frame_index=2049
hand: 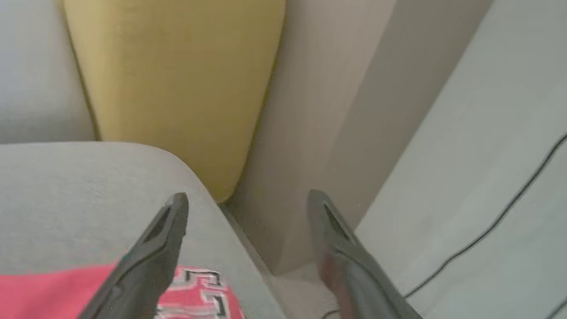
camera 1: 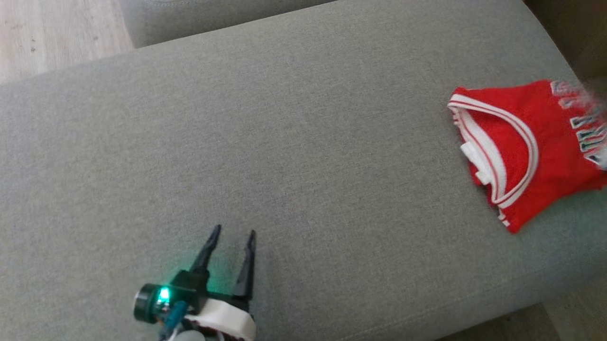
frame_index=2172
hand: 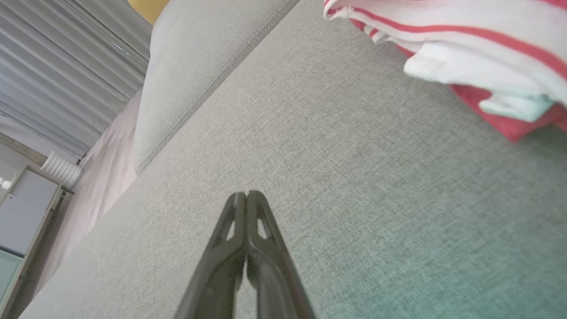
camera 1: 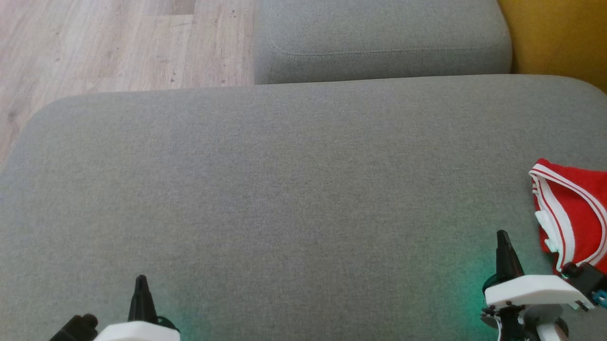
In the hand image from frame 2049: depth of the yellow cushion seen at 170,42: 46 cm.
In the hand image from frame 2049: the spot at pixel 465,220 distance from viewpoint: 66 cm.
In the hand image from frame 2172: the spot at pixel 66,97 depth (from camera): 322 cm.
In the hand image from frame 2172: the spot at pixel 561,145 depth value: 12 cm.
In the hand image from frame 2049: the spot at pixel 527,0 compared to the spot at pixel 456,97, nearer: The spot at pixel 527,0.
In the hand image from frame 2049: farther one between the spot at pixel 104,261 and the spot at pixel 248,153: The spot at pixel 248,153.
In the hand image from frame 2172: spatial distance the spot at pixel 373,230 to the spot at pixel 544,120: 7 cm.
